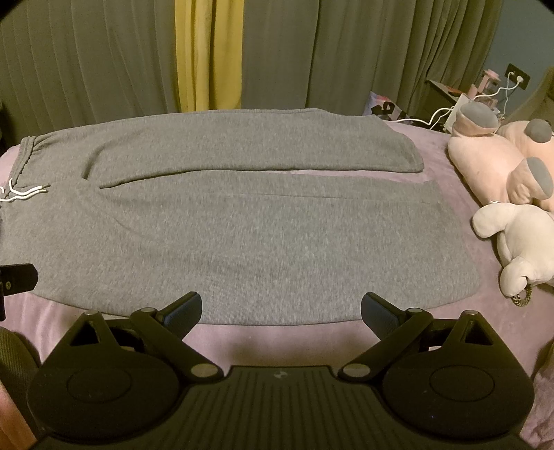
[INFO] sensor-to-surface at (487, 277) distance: 12.3 in
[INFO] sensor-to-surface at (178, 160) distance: 13.0 in
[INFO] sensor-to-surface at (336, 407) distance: 1.7 in
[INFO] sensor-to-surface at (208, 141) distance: 13.9 in
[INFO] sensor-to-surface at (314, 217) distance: 12.7 in
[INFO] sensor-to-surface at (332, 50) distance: 35.4 in
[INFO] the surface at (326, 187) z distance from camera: 13.9 in
